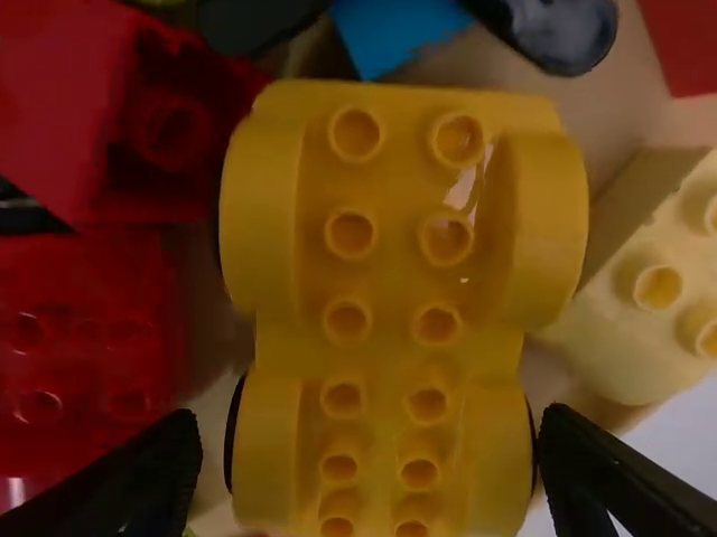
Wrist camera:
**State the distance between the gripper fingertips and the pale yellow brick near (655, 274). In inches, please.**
Approx. 2.5 inches.

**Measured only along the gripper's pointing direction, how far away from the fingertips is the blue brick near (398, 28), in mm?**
Approx. 8 millimetres.

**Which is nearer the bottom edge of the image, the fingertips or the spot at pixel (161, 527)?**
The spot at pixel (161, 527).

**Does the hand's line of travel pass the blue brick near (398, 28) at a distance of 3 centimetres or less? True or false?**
False.

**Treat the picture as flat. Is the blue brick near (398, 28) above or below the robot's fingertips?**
Above.

